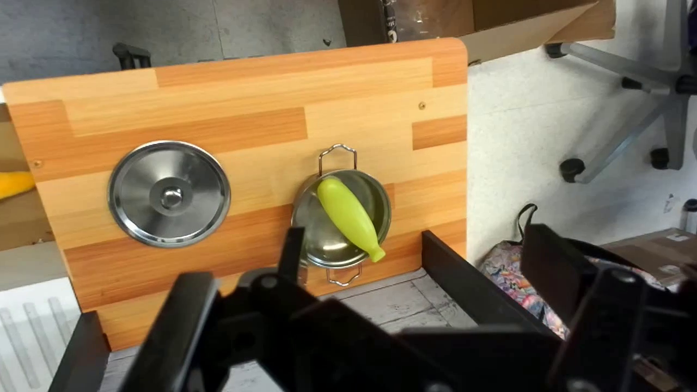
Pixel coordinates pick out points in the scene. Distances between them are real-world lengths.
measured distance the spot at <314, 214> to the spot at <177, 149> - 5 inches
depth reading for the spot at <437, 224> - 18 inches
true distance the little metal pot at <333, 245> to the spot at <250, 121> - 6 inches
